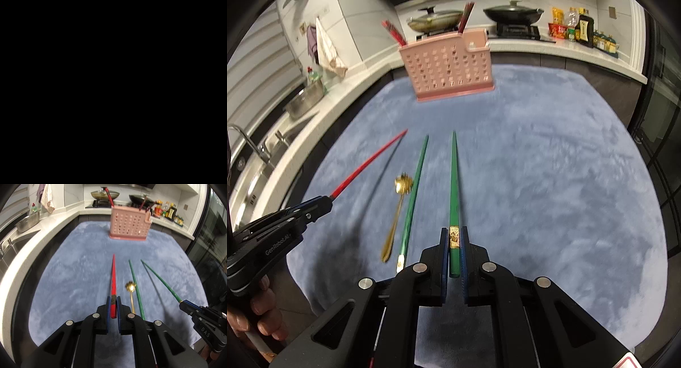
How far back from the lens is the gold flower-headed spoon at pixel x=396, y=209 in centimeters?
22.5 cm.
From this vantage point, how far off is the basket at pixel x=451, y=73 in centimeters?
I'd say 31.5 cm.
How far into the scene is pixel x=449, y=314, counting from the camera in centimeters?
Around 14.4 cm.
is pixel x=444, y=168 behind pixel x=495, y=48 depth-wise
no
the camera and pixel x=504, y=128 less than 14 cm apart?
no
I need to know which of pixel x=538, y=261 and pixel x=437, y=94 is farther from the camera.
Pixel x=437, y=94 is farther.
Work out how far pixel x=303, y=187 is from the camera's viewpoint. Give it in centimeters.
Approximately 34.4 cm.
